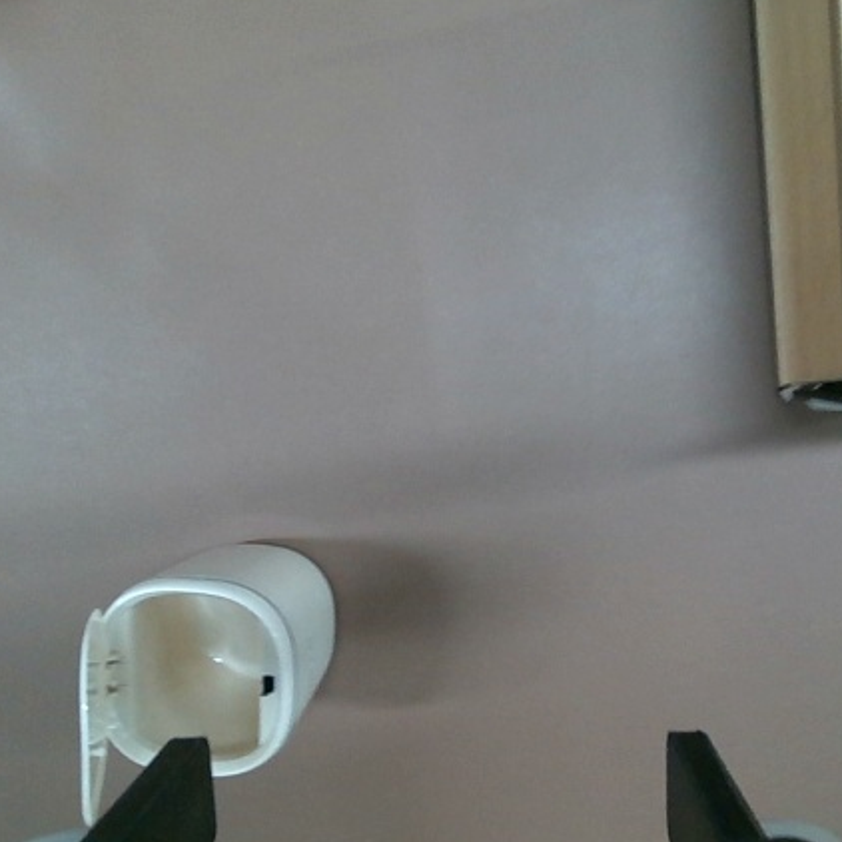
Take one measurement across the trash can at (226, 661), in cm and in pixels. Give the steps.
True size ~ 18.9 cm
Edge pixels: (78, 709), (336, 626)
Size in pixels = sqrt((336 - 78)**2 + (709 - 626)**2) = 271 px
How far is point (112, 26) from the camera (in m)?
0.568
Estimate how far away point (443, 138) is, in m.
0.563
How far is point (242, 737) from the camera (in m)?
0.550
